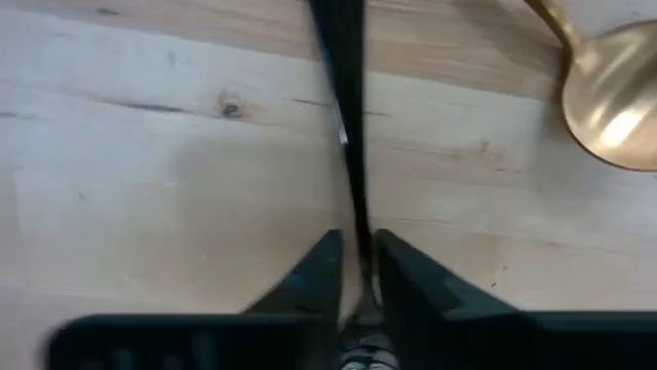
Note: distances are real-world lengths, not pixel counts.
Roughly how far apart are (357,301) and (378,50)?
6.7 centimetres

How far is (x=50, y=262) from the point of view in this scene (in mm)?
92

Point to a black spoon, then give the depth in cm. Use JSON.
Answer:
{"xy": [344, 113], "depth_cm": 8.0}

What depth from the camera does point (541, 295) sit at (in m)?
0.10

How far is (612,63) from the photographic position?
0.254 ft

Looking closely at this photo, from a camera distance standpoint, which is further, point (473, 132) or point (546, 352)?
point (473, 132)

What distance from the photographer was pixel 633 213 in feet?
0.30

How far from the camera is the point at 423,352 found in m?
0.07

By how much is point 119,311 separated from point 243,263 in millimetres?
42

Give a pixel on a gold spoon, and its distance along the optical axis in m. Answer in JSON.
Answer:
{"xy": [608, 98], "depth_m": 0.080}

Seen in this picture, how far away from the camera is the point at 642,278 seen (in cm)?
9.8

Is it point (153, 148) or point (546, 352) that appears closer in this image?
point (546, 352)

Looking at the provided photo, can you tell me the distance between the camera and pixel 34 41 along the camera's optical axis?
7.5 cm

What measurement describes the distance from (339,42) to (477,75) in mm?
34

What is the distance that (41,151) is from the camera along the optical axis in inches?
3.23

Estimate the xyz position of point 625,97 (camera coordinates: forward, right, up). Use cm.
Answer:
(7.9, 7.1, 2.2)

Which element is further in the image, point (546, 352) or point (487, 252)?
point (487, 252)

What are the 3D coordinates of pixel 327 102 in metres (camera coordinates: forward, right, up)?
(0.079, -0.001, 0.020)

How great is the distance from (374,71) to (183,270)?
7.4 cm
